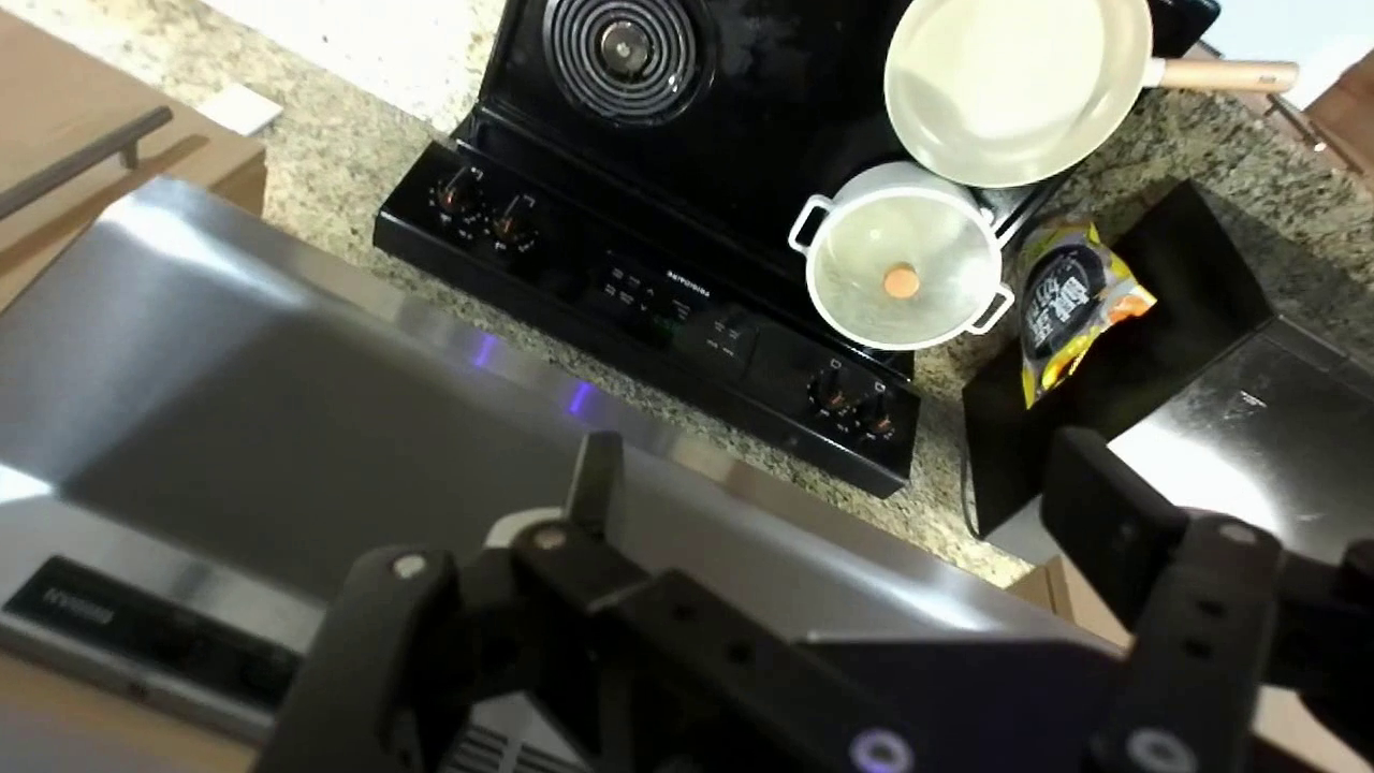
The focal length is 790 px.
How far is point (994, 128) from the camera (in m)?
0.993
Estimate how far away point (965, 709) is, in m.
0.085
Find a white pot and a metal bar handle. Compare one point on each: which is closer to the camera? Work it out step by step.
White pot: at (904, 223), depth ≈ 96.8 cm
Metal bar handle: at (121, 141), depth ≈ 51.9 cm
Depths: 51.9 < 96.8
Answer: metal bar handle
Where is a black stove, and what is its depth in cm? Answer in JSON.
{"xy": [674, 114], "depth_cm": 102.6}
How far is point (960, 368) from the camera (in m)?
1.226
